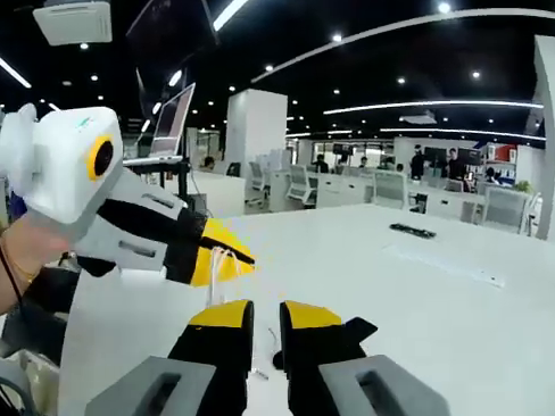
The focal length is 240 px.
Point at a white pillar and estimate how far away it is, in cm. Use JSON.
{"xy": [257, 111], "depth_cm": 466.6}
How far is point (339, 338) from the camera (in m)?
0.077
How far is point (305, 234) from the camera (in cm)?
60.5
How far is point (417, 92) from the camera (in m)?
3.723
